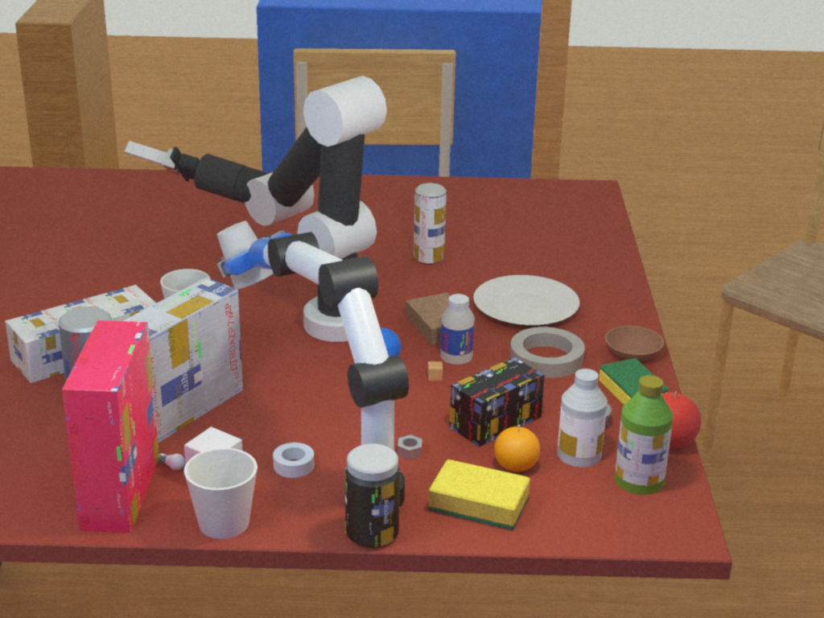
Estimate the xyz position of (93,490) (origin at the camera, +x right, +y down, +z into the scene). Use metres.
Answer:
(-0.388, 0.221, 1.652)

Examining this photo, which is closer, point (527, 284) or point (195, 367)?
point (195, 367)

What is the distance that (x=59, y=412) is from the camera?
191.9 cm

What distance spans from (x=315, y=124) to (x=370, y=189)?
684 millimetres

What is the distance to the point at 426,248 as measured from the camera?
233.2 cm

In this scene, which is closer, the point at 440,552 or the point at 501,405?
the point at 440,552

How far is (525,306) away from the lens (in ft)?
7.260

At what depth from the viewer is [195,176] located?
2335 millimetres

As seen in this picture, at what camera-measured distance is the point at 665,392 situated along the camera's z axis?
6.413 feet

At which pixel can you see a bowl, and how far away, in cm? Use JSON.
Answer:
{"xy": [634, 342], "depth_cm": 211.3}

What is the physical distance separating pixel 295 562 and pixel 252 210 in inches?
32.67

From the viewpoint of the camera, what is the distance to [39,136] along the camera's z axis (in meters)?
4.293

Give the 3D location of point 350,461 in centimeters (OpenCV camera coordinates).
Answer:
(-7.4, 18.3, 162.6)

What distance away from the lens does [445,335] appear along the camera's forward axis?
2.042 metres

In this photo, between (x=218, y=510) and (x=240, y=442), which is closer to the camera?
(x=218, y=510)

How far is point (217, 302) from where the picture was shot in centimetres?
187.1

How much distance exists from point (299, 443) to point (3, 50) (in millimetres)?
4850

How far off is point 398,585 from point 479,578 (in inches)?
7.03
